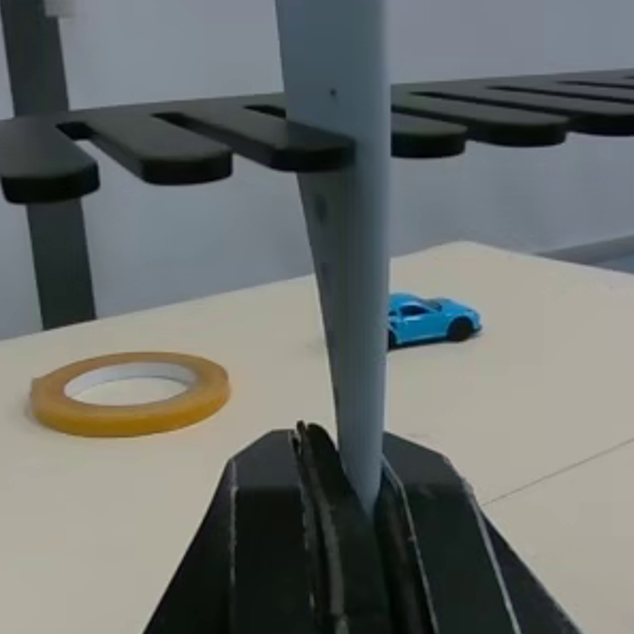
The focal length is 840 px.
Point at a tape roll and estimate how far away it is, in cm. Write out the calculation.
Position in the image: (54, 393)
Edge pixels: (30, 394), (227, 394)
Size in pixels = 227 - 30 = 197 px
Physical size: about 11.5 cm
Distance from the camera = focal length * physical size / size in pixels = 840 * 11.5 / 197 = 49.0 cm
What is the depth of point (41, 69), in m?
0.72
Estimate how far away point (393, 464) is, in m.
0.08
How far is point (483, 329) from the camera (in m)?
0.60
